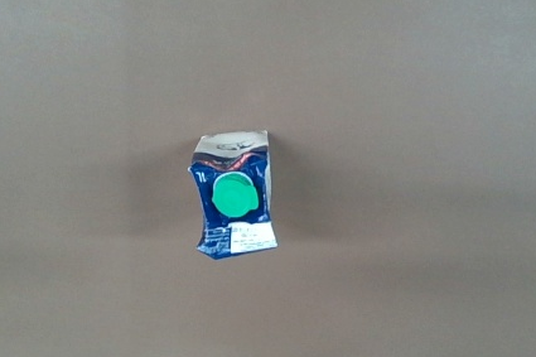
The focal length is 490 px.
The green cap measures 1.3 in across.
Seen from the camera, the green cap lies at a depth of 14.4 in.
